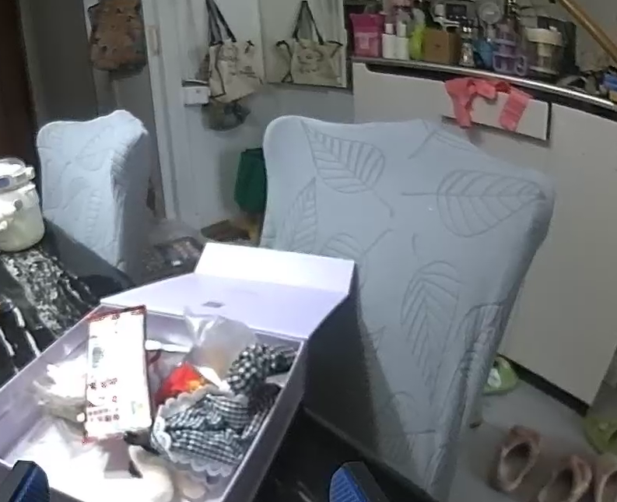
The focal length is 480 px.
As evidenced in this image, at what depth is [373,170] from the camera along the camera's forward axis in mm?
671

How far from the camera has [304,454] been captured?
36.4 centimetres

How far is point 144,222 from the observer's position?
0.754 m

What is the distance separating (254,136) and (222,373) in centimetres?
217.2

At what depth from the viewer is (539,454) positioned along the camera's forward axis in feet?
4.206

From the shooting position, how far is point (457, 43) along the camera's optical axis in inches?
60.03

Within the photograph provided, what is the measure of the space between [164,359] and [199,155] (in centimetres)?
194.8

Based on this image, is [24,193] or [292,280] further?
[24,193]

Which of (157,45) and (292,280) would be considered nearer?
(292,280)

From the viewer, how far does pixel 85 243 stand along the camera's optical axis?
0.825 metres

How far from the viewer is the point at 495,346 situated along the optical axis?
543 millimetres

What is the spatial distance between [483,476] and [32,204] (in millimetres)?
1311

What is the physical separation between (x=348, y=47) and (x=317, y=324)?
8.320 ft

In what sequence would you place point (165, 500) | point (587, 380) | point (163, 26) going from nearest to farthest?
1. point (165, 500)
2. point (587, 380)
3. point (163, 26)

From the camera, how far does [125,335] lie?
15.27 inches

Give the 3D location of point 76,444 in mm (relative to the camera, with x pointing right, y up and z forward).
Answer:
(-191, -161, 343)

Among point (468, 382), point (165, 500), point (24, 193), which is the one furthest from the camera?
point (24, 193)

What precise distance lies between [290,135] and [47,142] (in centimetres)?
55.9

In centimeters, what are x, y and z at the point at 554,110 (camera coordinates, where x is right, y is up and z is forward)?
(75.4, 43.9, 126.9)

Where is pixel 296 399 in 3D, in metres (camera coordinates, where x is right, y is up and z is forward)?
(-0.009, -0.127, 0.401)

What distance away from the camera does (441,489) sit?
55.7cm

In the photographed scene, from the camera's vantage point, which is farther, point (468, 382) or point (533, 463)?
point (533, 463)

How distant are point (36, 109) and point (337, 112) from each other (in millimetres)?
2639
